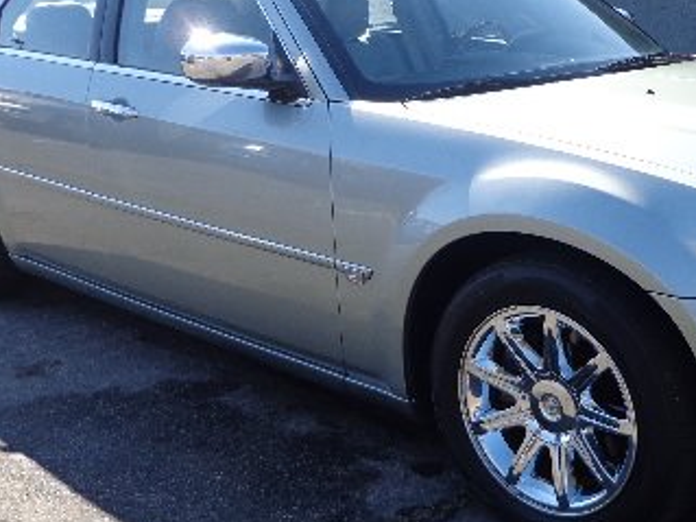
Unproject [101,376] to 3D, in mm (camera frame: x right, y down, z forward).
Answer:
(-942, 447, 4502)

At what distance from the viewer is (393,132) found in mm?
3276

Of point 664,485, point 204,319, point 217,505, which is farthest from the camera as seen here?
point 204,319

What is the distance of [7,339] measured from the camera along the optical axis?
5.00 m

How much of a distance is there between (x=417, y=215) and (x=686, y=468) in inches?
39.3

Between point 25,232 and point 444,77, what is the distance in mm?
2190

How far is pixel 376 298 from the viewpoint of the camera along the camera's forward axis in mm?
3338

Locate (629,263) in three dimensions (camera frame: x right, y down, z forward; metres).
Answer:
(0.67, 0.00, 2.69)

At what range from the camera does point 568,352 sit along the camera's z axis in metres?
2.98

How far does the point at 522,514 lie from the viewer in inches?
122

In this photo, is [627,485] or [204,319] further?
[204,319]

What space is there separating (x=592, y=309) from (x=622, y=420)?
12.2 inches

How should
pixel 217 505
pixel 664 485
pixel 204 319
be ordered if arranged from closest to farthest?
pixel 664 485
pixel 217 505
pixel 204 319

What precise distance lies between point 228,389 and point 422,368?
114 centimetres

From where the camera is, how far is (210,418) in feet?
13.3

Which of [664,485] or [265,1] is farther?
[265,1]

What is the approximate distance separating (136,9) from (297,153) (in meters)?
1.21

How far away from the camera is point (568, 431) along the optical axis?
118 inches

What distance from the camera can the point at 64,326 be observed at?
5150 millimetres

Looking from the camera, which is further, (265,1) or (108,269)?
(108,269)

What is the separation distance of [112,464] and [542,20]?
6.88 feet

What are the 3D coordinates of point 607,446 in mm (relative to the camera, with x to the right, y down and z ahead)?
(685, 490, 2969)

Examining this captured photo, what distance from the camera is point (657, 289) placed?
265 cm
